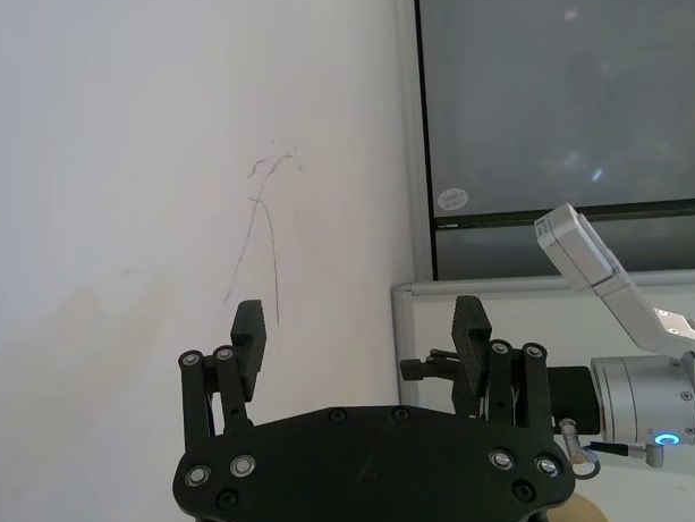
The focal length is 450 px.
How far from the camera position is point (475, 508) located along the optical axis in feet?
0.320

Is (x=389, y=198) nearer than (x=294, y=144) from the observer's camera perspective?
No

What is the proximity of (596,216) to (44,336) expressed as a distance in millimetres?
1025

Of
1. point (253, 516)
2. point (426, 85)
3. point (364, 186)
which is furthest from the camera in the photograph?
point (426, 85)

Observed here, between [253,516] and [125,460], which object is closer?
[253,516]

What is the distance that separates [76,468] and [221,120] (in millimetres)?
210

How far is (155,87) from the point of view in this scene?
0.236 m

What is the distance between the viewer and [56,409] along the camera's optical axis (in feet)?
0.590

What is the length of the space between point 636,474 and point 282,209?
0.774 m

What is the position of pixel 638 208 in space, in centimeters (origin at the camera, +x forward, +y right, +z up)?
(93.0, 61.3, 11.1)

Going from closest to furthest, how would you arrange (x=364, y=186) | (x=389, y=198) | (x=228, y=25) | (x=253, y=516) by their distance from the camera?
(x=253, y=516), (x=228, y=25), (x=364, y=186), (x=389, y=198)

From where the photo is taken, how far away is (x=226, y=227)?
0.980ft

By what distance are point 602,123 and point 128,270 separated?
3.264 feet

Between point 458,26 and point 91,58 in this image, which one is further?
point 458,26

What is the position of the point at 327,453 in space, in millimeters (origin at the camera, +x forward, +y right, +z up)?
(109, -5, -47)

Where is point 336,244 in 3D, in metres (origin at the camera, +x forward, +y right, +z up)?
(0.506, -0.013, 0.019)

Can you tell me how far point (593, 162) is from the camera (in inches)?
36.75

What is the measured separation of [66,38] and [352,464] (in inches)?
7.92

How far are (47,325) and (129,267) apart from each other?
0.047 m

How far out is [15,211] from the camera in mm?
165

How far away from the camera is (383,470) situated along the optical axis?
0.105 meters

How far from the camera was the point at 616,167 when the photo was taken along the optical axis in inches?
36.44

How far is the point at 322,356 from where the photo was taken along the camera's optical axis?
454mm
